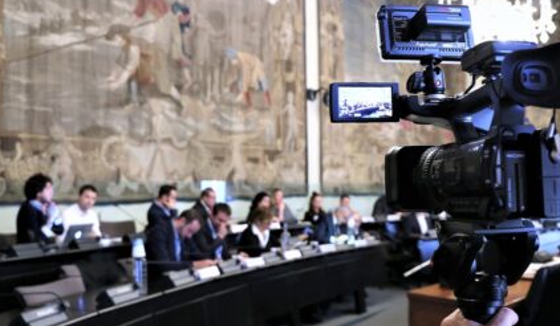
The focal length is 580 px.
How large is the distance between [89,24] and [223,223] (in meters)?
2.95

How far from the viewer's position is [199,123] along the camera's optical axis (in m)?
8.20

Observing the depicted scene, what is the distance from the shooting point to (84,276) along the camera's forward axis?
4.69 m

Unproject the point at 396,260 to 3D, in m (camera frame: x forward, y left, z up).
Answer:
(8.00, -1.62, -1.36)

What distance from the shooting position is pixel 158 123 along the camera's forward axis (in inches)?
299

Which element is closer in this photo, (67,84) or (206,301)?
(206,301)

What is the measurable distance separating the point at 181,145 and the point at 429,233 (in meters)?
3.79

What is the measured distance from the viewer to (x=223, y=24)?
8.69 meters

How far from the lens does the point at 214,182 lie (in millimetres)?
8348

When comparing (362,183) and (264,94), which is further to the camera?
(362,183)

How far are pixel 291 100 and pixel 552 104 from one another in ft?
29.6

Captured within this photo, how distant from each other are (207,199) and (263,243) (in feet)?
3.37

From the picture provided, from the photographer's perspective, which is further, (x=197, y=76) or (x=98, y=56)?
(x=197, y=76)

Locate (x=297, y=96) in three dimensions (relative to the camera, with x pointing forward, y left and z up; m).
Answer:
(10.02, -0.31, 1.16)

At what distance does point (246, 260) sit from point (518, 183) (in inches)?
147

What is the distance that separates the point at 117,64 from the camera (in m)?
7.14

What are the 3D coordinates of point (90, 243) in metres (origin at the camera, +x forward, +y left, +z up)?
(5.30, 1.75, -0.74)

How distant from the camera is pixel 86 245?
522 centimetres

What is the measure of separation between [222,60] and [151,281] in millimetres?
5344

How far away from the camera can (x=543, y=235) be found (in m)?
7.27

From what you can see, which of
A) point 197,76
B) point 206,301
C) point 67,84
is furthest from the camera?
point 197,76

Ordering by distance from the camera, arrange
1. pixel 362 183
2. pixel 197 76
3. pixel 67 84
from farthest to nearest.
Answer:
1. pixel 362 183
2. pixel 197 76
3. pixel 67 84

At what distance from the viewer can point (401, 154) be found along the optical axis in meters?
1.37
